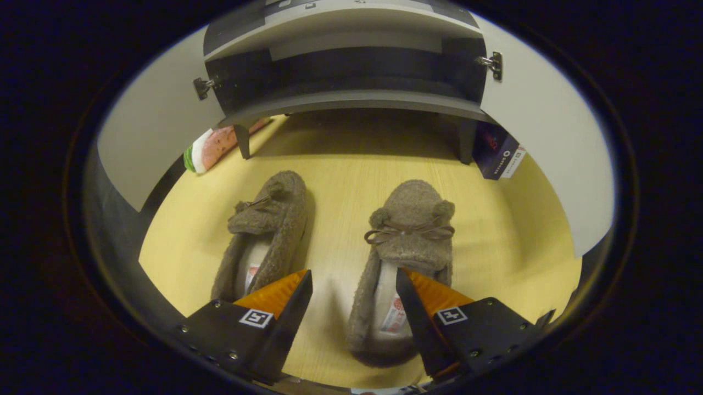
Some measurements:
the pale wooden floor at <340, 180> z distance from camera: 272 millimetres
point-to-point distance the shoe cabinet at <352, 102>–the pale wooden floor at <340, 180>: 135 millimetres
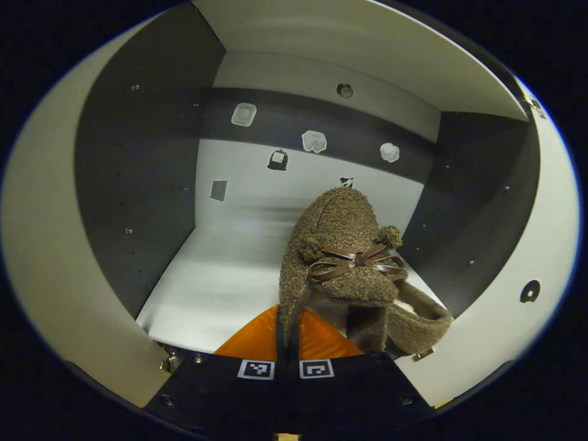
the spot at <278, 257> z distance from camera: 352 millimetres
point-to-point distance the shoe at <346, 256>–the cabinet at <239, 275>: 202 millimetres
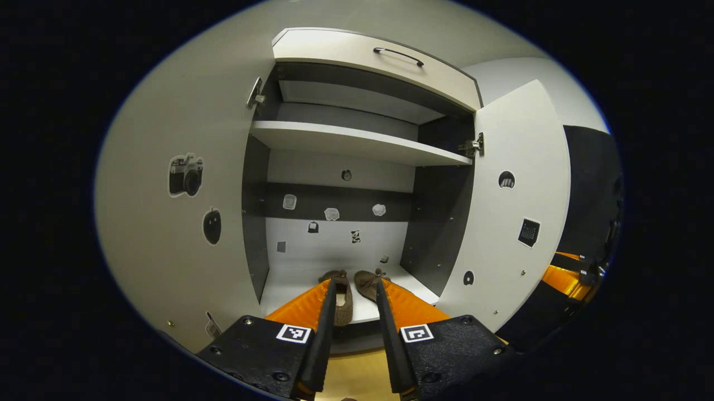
the spot at <434, 167> z distance from camera: 510 millimetres
point-to-point distance the spot at <434, 167>–the cabinet at <357, 142>: 296 millimetres
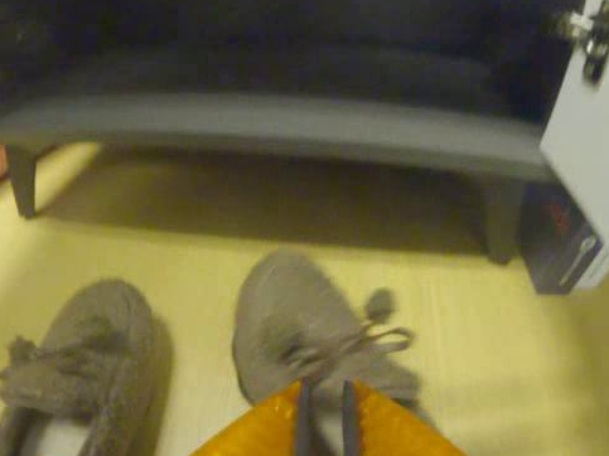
the grey laminate shoe cabinet at <269, 121> z distance from camera: 265 millimetres
point-to-point distance the grey laminate shoe cabinet at <269, 121>–the spot at <218, 292>: 146 millimetres
